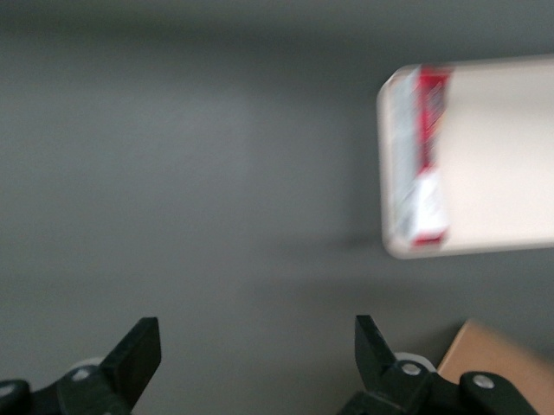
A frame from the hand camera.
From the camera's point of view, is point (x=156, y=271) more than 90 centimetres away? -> no
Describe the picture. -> A black gripper is over a grey surface, with a cream tray holding a red and white packet at the upper right and a brown object at the lower right.
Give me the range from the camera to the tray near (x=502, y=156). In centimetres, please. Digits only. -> 49.7
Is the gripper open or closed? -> It is open.
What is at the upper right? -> It is a cream tray with a red and white packet inside.
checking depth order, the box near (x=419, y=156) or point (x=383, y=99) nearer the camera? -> box near (x=419, y=156)
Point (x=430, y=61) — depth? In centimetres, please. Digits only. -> 48.5
